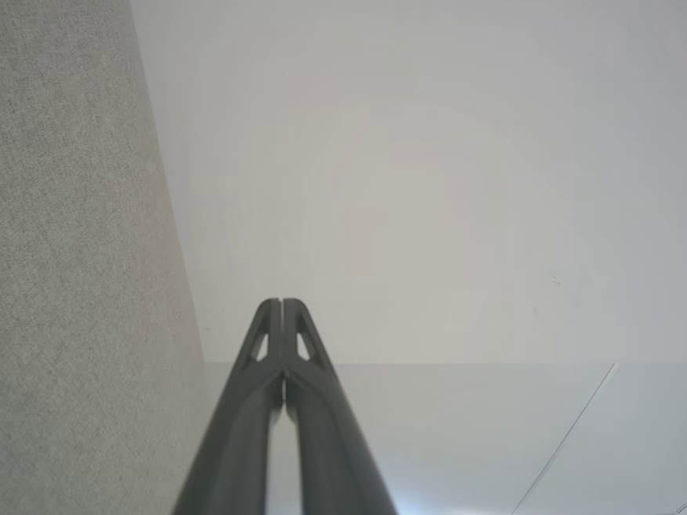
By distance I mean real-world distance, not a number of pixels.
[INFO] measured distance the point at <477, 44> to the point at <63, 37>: 433 mm.
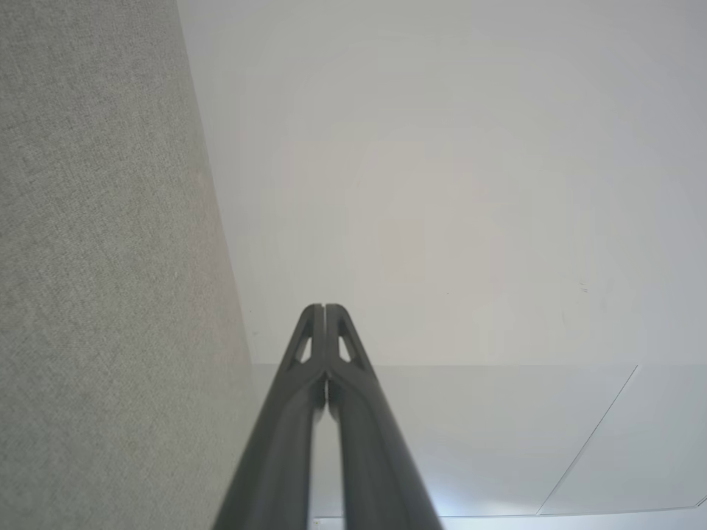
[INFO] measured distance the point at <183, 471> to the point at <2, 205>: 239 mm.
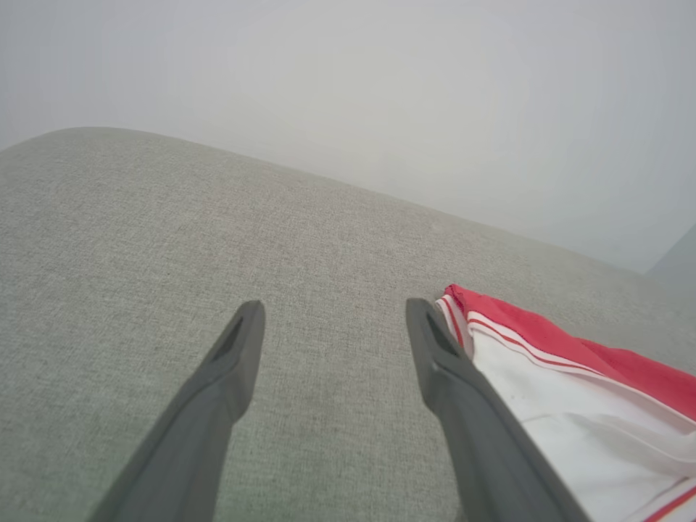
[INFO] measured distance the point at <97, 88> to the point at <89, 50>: 52 mm.
